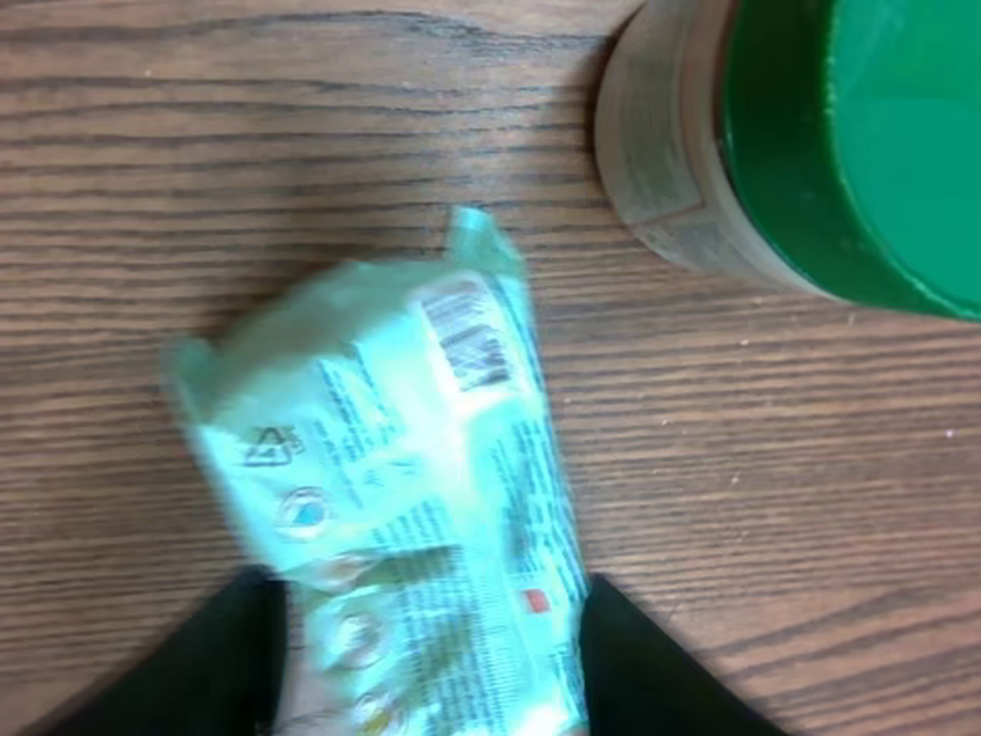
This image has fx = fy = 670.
Q: At what distance from the camera does the green lid located at <900, 121> appear in inches? Don't use digits.
A: three inches
Q: Tell me if the tool tip is pointed at the green lid located at <900, 121> with no more than 2 inches of miss.
A: no
